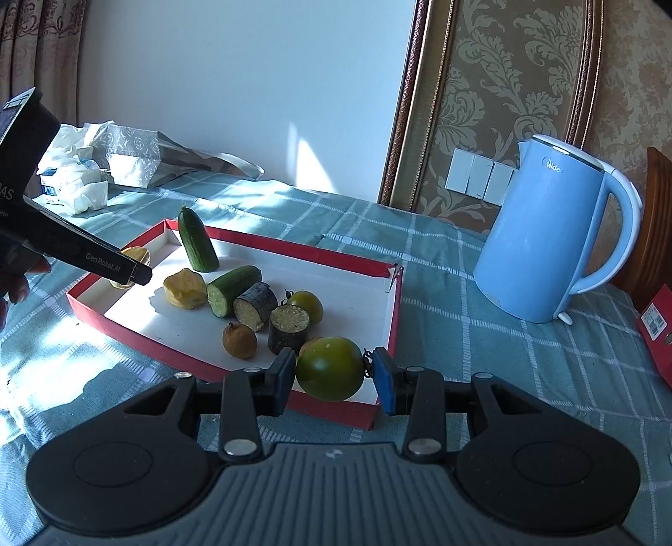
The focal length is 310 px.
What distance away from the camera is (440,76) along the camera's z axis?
491 mm

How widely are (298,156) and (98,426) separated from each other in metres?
0.79

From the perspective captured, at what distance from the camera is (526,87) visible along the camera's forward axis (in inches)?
17.83

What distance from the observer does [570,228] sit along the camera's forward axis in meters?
0.30

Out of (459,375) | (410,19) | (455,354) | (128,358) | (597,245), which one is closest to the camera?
(128,358)

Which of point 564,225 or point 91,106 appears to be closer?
point 564,225

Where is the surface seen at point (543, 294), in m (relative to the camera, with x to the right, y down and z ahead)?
(0.273, 0.019, 0.342)

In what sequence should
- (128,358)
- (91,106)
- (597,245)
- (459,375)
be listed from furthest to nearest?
(91,106) > (597,245) > (459,375) > (128,358)

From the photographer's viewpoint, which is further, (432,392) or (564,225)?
(564,225)

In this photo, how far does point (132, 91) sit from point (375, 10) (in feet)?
2.63

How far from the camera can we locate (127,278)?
18.8 cm

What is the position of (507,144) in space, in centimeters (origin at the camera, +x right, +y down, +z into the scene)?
(35.5, -27.4, 52.7)

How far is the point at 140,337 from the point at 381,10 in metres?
0.73

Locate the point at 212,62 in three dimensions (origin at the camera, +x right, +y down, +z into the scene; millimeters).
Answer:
(-326, -586, 657)

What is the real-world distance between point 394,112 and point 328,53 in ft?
0.69

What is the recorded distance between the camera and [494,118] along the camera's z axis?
50.9 centimetres

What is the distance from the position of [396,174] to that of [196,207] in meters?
0.40

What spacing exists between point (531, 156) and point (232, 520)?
0.43 metres

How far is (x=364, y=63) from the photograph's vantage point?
22.34 inches

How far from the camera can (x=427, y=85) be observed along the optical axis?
1.667ft

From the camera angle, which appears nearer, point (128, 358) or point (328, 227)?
point (128, 358)

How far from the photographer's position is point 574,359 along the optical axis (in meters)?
0.31

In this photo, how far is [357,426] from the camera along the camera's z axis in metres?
0.22
